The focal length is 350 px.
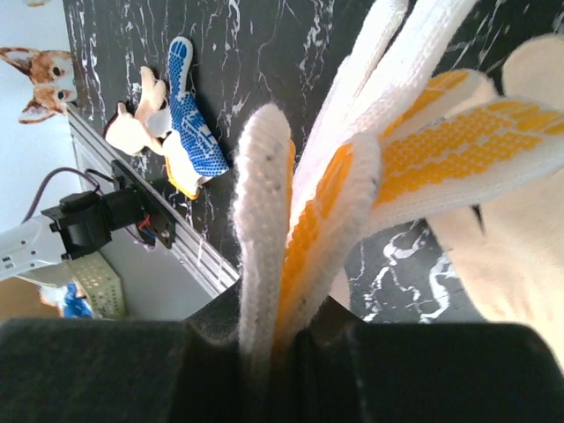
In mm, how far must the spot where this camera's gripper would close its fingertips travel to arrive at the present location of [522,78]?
164

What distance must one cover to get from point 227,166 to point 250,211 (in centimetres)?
33.3

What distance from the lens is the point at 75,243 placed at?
0.498m

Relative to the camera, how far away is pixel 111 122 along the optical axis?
20.92 inches

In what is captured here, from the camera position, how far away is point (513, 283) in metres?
0.218

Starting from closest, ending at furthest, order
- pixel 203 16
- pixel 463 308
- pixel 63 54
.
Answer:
pixel 463 308 < pixel 203 16 < pixel 63 54

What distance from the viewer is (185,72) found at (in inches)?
15.00

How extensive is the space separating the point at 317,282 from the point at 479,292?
20.6 cm

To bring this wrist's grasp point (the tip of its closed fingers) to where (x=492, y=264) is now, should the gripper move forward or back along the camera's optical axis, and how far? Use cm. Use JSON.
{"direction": "forward", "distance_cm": 7.5}

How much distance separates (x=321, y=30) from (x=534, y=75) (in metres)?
0.148

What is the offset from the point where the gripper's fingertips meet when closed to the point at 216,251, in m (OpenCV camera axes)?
(-0.091, 0.032, 0.339)

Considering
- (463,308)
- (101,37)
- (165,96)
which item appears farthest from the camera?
(101,37)

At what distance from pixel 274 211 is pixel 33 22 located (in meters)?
0.775

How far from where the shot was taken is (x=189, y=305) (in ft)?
2.036

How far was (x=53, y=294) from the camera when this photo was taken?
923mm

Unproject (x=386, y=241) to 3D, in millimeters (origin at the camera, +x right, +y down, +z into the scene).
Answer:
(85, 22, 285)

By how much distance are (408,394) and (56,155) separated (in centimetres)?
91.4

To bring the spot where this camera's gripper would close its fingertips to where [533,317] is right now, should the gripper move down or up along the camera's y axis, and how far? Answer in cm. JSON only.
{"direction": "down", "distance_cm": 4.5}

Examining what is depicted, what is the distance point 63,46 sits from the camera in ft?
2.159

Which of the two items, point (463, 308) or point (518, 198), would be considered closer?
point (518, 198)

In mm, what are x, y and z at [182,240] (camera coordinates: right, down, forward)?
(-159, 40, 551)

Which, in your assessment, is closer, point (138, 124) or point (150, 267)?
point (138, 124)

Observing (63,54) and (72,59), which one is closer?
(72,59)

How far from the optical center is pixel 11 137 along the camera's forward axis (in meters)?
0.684

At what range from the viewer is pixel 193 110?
15.36 inches

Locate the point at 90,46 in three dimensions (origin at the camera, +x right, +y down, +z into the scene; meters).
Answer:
(-0.311, -0.273, 0.552)

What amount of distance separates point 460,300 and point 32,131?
82.4 centimetres
